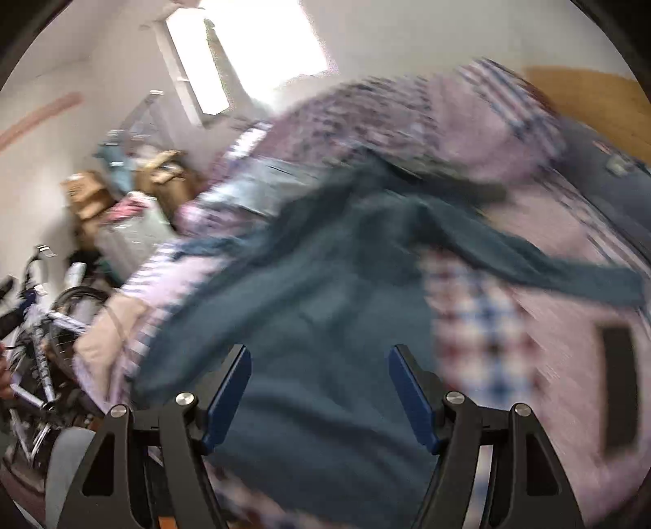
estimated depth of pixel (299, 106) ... 33.5 in
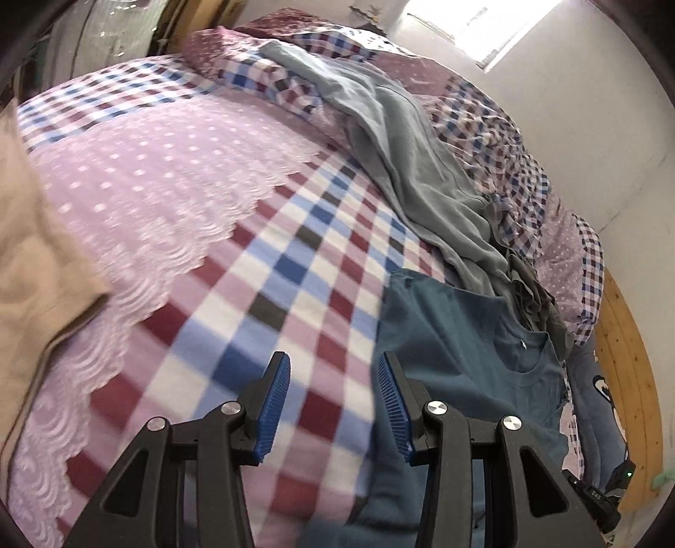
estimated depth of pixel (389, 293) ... 9.0 in
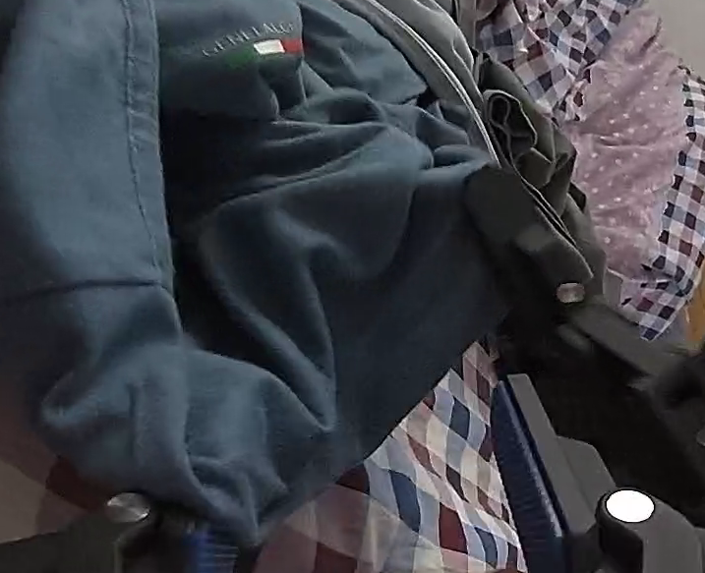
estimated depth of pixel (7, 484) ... 5.0 in
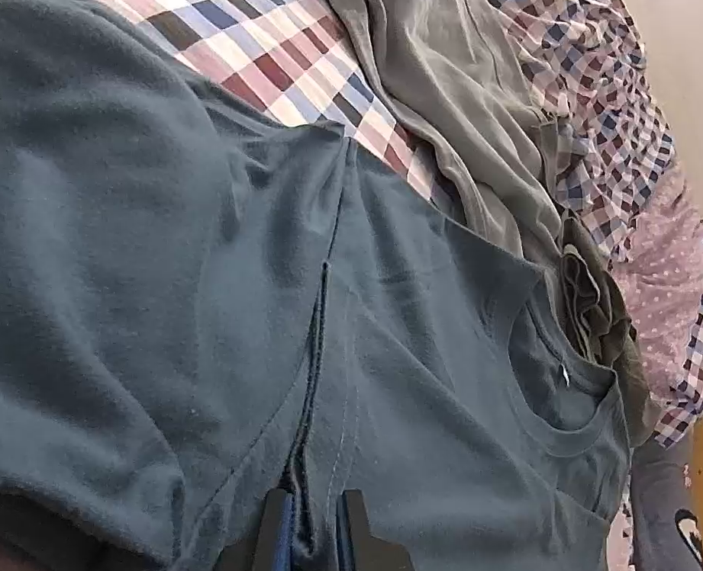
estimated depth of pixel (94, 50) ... 3.9 in
